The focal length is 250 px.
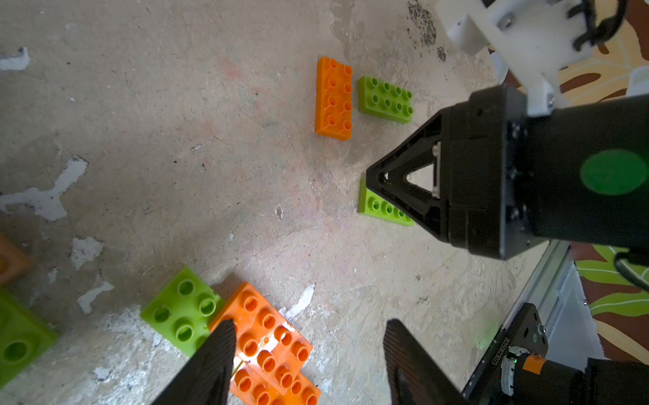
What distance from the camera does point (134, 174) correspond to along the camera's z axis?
14.4cm

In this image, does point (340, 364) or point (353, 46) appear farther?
point (353, 46)

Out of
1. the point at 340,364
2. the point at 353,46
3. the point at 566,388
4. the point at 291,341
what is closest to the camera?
the point at 291,341

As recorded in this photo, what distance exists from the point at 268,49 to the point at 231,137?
78 millimetres

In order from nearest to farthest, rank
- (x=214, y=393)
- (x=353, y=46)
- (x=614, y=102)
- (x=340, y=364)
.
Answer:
(x=214, y=393), (x=614, y=102), (x=340, y=364), (x=353, y=46)

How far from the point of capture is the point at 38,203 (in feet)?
0.397

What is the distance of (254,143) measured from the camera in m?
0.185

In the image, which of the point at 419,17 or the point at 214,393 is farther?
the point at 419,17

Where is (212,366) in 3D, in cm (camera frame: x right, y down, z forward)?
(-3.2, 4.3, 7.2)

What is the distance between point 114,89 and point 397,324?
0.187 metres

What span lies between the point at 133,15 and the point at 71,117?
7.2 cm

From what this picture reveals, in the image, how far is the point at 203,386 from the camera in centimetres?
6.7

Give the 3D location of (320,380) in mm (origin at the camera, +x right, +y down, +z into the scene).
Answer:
(-3, 126, 198)

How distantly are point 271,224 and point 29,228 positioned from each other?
0.413 feet

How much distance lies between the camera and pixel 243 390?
15.6 cm

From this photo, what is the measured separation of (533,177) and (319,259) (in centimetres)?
14.3

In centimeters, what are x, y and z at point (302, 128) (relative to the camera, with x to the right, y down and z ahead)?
(-1.8, -5.8, 20.8)

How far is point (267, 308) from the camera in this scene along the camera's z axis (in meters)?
0.162

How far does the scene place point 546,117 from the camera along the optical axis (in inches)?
4.48

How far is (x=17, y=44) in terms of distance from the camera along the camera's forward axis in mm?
120

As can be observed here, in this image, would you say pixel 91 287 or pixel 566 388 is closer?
pixel 91 287

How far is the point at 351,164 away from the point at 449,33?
0.116 meters

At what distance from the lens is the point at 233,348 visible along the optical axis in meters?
0.092
